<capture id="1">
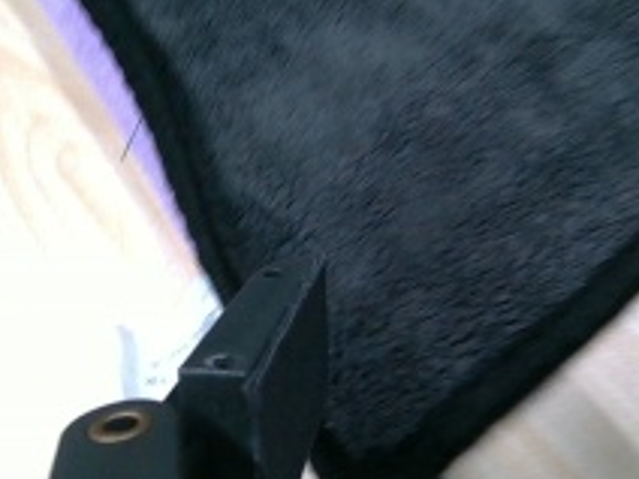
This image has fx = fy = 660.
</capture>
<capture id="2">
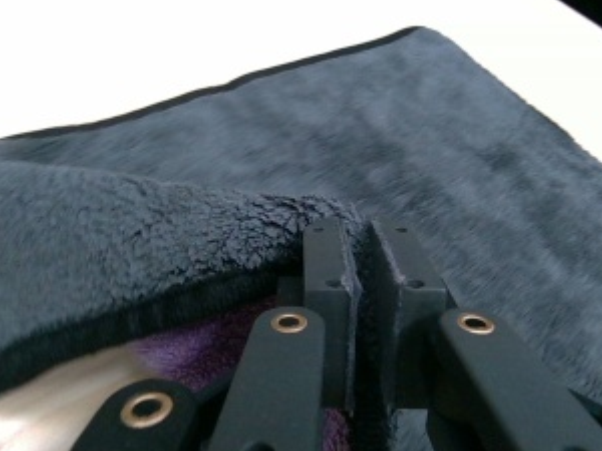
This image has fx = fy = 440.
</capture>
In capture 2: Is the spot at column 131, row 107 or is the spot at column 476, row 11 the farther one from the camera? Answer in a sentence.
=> Checking the spot at column 131, row 107 against the spot at column 476, row 11, the farther from the camera turns out to be the spot at column 476, row 11.
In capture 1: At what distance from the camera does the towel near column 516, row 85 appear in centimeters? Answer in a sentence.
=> The towel near column 516, row 85 is at a depth of 15.4 cm.
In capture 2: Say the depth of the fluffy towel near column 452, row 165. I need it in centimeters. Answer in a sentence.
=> The camera is separated from the fluffy towel near column 452, row 165 by 23.9 cm.
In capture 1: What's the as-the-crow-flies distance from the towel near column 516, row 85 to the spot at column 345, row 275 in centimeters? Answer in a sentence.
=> The 3D distance between the towel near column 516, row 85 and the spot at column 345, row 275 comes to 6.4 cm.
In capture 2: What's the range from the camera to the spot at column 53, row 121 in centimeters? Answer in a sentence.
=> The z-distance from the camera to the spot at column 53, row 121 is 19.6 cm.
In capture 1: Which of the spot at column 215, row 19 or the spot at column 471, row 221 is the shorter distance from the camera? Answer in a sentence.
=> For the spot at column 215, row 19 versus the spot at column 471, row 221, closer to the camera is the spot at column 471, row 221.
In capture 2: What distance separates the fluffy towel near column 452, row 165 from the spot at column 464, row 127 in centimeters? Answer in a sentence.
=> Going straight from the fluffy towel near column 452, row 165 to the spot at column 464, row 127 covers 4.2 cm.
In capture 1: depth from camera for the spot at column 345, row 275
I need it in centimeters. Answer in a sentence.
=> Along the camera's viewing axis, the spot at column 345, row 275 is 13.7 cm out.
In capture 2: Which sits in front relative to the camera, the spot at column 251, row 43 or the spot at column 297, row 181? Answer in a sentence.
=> When the spot at column 251, row 43 and the spot at column 297, row 181 are compared by distance to the camera, the closer is the spot at column 297, row 181.
